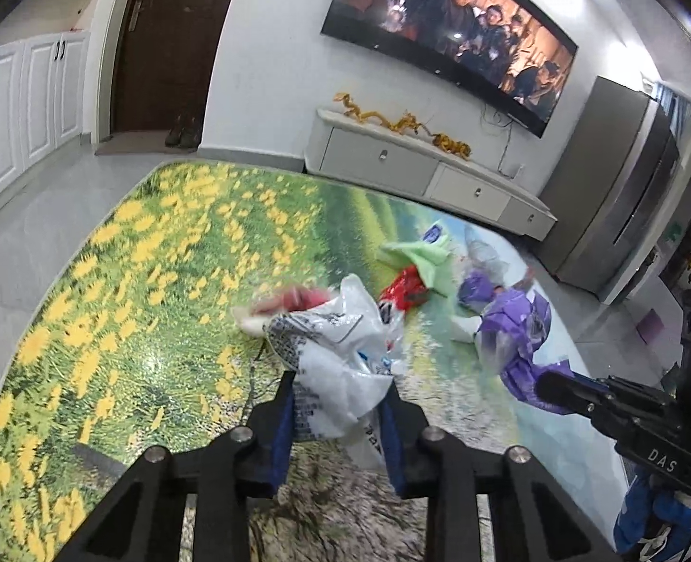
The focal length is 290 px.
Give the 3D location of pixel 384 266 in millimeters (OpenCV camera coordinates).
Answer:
(38, -15, 286)

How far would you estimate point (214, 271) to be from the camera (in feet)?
0.70

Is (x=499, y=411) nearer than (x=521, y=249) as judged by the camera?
Yes

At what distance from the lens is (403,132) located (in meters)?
1.42

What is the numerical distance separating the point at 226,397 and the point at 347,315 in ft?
0.30

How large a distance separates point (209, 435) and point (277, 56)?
1.60 m

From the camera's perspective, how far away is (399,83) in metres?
1.31

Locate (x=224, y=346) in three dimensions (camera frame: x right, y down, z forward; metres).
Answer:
(-0.076, 0.040, 0.169)

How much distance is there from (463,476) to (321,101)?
5.376 ft

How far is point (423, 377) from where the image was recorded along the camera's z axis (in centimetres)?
19.8

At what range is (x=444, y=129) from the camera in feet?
5.01

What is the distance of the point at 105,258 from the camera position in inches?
7.27

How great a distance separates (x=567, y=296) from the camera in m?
1.70

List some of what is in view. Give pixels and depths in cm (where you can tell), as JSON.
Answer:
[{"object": "white printed plastic bag", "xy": [333, 358], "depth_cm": 10.3}, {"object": "reddish scrap", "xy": [295, 301]}, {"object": "red wrapper", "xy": [404, 287], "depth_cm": 22.2}]

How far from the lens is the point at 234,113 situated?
1301 millimetres

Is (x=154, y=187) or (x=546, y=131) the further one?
(x=546, y=131)

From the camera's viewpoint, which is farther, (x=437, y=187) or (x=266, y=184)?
(x=437, y=187)

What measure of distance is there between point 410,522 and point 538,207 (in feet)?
7.12
